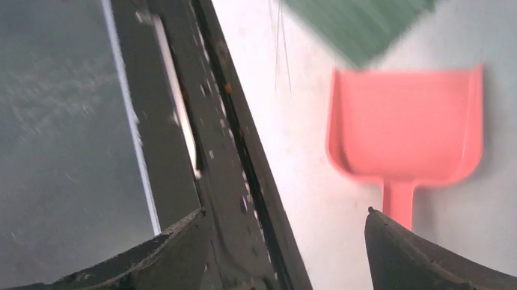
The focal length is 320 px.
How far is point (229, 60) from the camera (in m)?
0.398
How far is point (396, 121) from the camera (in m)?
0.325
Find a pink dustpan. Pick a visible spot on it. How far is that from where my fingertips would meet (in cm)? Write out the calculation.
Where the fingertips would meet: at (287, 216), depth ≈ 14.9 cm
Pink dustpan: at (405, 128), depth ≈ 32.2 cm
Ahead = object depth − fingertip depth = 32.2 − 14.9 = 17.3 cm
Right of the fingertips ≈ 11.7 cm
Down from the fingertips ≈ -6.8 cm
Straight-line distance = √(ahead² + right² + down²) = √(17.3² + 11.7² + (-6.8)²) = 22.0 cm
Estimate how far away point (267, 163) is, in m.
0.361
